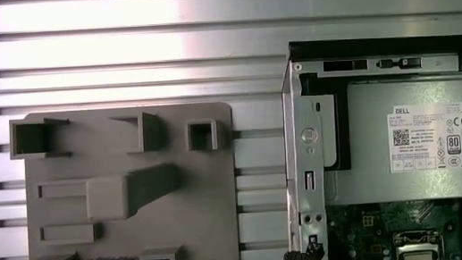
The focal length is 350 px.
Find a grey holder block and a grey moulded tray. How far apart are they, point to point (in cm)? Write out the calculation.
Grey holder block: at (114, 197), depth ≈ 23.1 cm
Grey moulded tray: at (132, 204), depth ≈ 24.1 cm
Difference in the image plane ≈ 1.0 cm
Depth difference = 24.1 − 23.1 = 1.0 cm
Total distance = √(difference in the image plane² + depth difference²) = √(1.0² + 1.0²) = 1.4 cm
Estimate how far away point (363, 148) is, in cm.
22.3
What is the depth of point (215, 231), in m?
0.370
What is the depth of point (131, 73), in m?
0.380
